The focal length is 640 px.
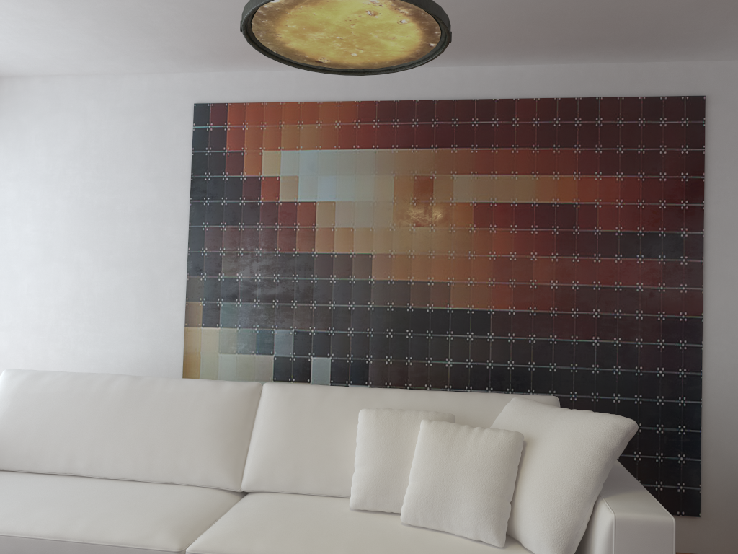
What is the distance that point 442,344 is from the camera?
3426mm

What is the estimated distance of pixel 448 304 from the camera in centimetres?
343

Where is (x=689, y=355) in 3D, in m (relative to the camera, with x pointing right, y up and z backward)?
(1.62, -0.40, -3.24)

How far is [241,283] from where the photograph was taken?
142 inches

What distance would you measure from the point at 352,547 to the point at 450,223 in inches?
72.9

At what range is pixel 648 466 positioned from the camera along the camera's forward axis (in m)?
3.25

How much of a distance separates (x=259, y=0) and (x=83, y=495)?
6.57 feet

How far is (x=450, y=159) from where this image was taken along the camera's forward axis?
11.4ft

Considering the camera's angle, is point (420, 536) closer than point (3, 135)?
Yes

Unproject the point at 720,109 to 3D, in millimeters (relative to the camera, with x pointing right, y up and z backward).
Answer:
(1803, 860, -3280)

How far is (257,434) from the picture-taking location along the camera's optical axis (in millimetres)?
2732

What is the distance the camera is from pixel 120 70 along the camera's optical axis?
3.71m

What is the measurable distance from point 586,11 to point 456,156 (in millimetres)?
964

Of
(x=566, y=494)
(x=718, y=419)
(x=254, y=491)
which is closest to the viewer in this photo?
(x=566, y=494)

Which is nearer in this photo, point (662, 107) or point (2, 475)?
point (2, 475)

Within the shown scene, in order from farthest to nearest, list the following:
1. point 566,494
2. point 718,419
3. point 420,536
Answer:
point 718,419, point 420,536, point 566,494

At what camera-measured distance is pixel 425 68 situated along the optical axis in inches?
138

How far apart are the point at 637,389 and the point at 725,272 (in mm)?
739

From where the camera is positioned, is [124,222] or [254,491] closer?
[254,491]

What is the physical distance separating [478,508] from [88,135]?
3074mm

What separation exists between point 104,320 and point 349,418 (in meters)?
1.82

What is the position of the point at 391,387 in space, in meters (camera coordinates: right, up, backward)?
(0.12, -0.60, -3.46)

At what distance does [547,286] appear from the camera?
3357mm
